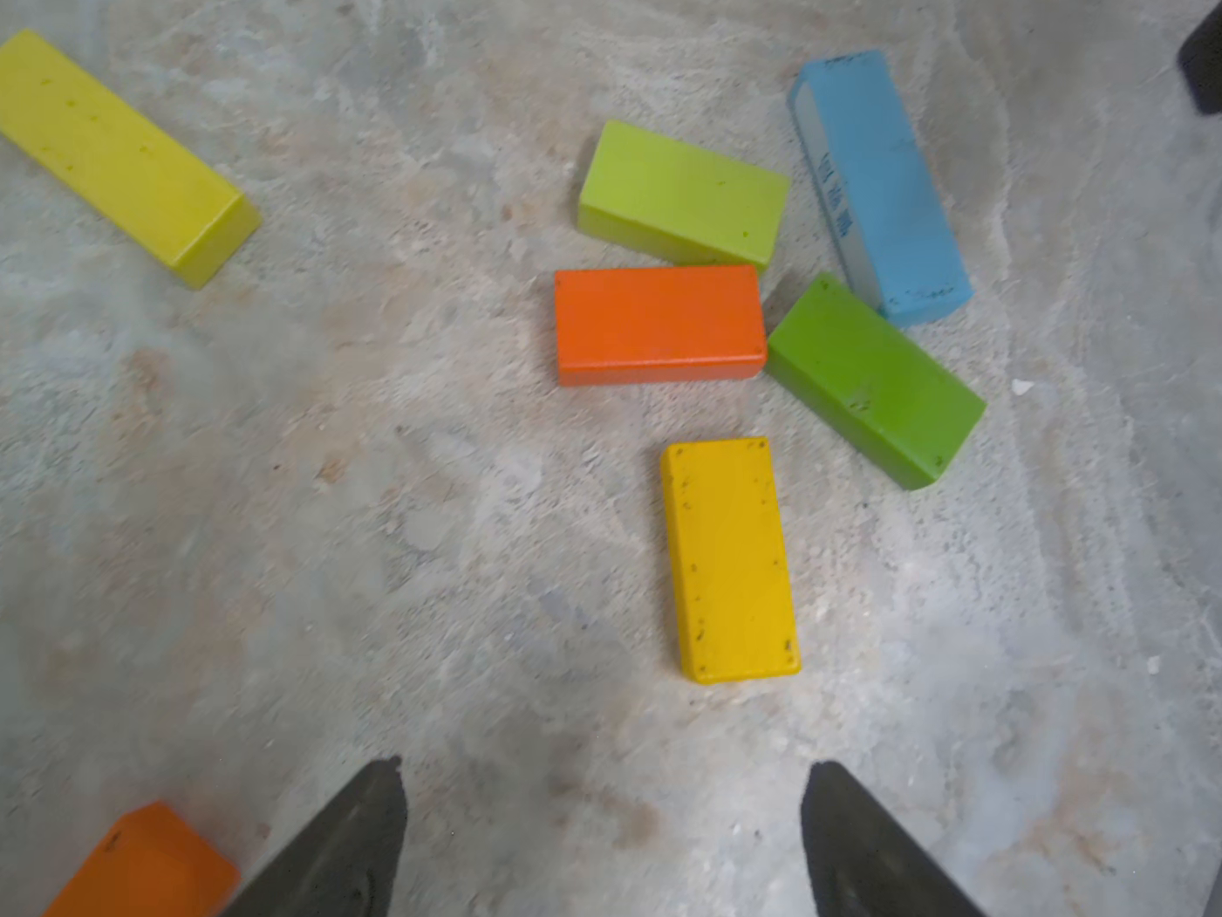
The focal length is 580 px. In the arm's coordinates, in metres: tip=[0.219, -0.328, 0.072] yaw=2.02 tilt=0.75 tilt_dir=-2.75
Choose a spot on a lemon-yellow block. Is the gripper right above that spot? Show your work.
Lemon-yellow block: at (669, 196)
Going straight down, the gripper lands at: (596, 725)
Offset right in the picture ~ 0.020 m
Offset up in the picture ~ 0.137 m
Picture right, in the arm's axes = (cos(yaw), sin(yaw)) = (cos(2.02), sin(2.02)) = (-0.434, 0.901)
Picture up, in the arm's axes = (-sin(yaw), cos(yaw)) = (-0.901, -0.434)
Move = offset right * picture right + offset up * picture up = 0.020 * (-0.434, 0.901) + 0.137 * (-0.901, -0.434) = (-0.132, -0.041) m
Target = tip + move = (0.219, -0.328) + (-0.132, -0.041) = (0.087, -0.369) m
Length of the move = sqrt((-0.132)**2 + (-0.041)**2) = 0.138 m
Lined up (within 0.02 m)? 0.138 >= 0.02, so no
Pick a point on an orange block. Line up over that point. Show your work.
Orange block: at (645, 324)
Going straight down, the gripper lands at: (596, 725)
Offset right in the picture ~ 0.013 m
Offset up in the picture ~ 0.099 m
Picture right, in the arm's axes = (cos(yaw), sin(yaw)) = (cos(2.02), sin(2.02)) = (-0.434, 0.901)
Picture up, in the arm's axes = (-sin(yaw), cos(yaw)) = (-0.901, -0.434)
Move = offset right * picture right + offset up * picture up = 0.013 * (-0.434, 0.901) + 0.099 * (-0.901, -0.434) = (-0.095, -0.031) m
Target = tip + move = (0.219, -0.328) + (-0.095, -0.031) = (0.124, -0.359) m
Length of the move = sqrt((-0.095)**2 + (-0.031)**2) = 0.100 m
Lined up before the move (within 0.02 m)? 0.100 >= 0.02, so no
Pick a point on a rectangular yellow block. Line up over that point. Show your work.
Rectangular yellow block: at (30, 91)
Going straight down, the gripper lands at: (596, 725)
Offset right in the picture ~ -0.162 m
Offset up in the picture ~ 0.163 m
Picture right, in the arm's axes = (cos(yaw), sin(yaw)) = (cos(2.02), sin(2.02)) = (-0.434, 0.901)
Picture up, in the arm's axes = (-sin(yaw), cos(yaw)) = (-0.901, -0.434)
Move = offset right * picture right + offset up * picture up = -0.162 * (-0.434, 0.901) + 0.163 * (-0.901, -0.434) = (-0.077, -0.217) m
Target = tip + move = (0.219, -0.328) + (-0.077, -0.217) = (0.142, -0.545) m
Length of the move = sqrt((-0.077)**2 + (-0.217)**2) = 0.230 m
Lined up before the move (within 0.02 m)? 0.230 >= 0.02, so no
